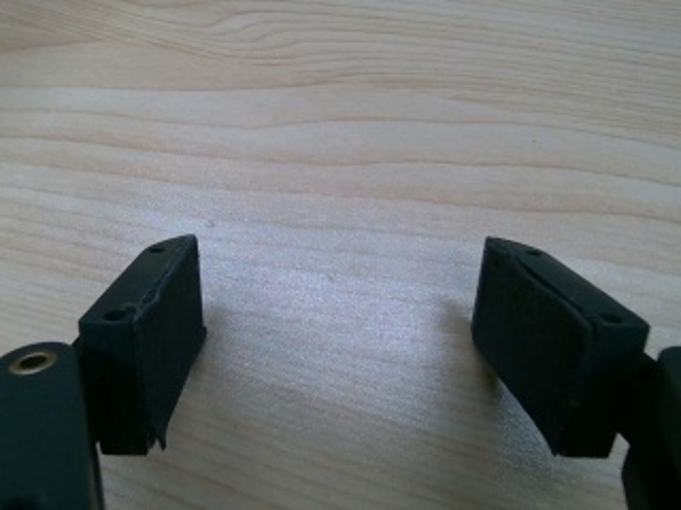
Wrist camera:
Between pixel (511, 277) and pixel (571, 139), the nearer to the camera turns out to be pixel (511, 277).
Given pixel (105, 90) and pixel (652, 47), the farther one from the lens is pixel (652, 47).
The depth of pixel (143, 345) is 0.060 m.
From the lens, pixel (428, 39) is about 0.158 m away.
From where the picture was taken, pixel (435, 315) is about 0.110 m away.
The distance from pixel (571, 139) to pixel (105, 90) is 0.141 m.
